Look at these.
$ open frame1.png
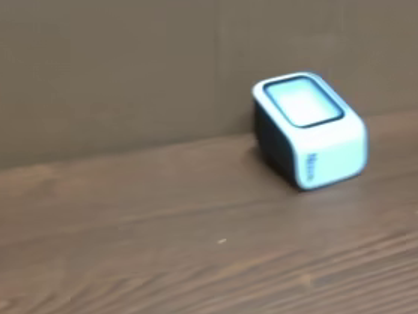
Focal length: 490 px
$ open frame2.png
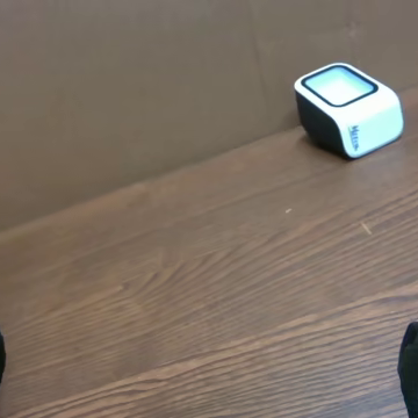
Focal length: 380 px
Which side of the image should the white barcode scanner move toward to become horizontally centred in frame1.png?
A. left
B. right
A.
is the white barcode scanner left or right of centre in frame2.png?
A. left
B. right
B.
